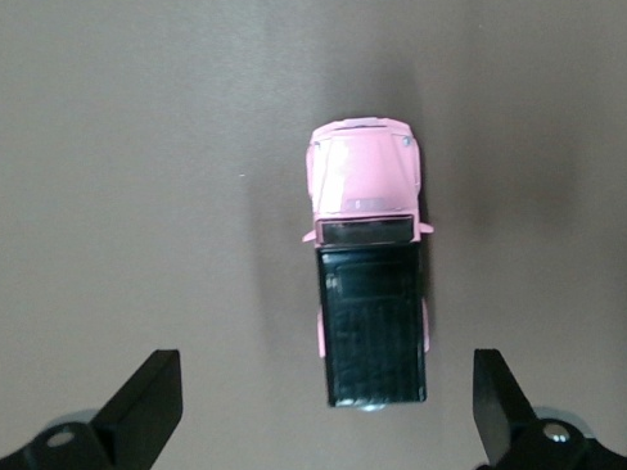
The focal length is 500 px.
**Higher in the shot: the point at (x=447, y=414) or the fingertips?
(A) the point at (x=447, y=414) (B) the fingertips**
(B)

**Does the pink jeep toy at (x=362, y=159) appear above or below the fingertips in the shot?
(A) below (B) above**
(B)

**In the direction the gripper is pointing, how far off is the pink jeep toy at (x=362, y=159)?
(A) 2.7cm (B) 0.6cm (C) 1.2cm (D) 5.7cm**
(D)

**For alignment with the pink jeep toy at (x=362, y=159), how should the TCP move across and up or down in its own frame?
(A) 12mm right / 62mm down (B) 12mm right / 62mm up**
(B)

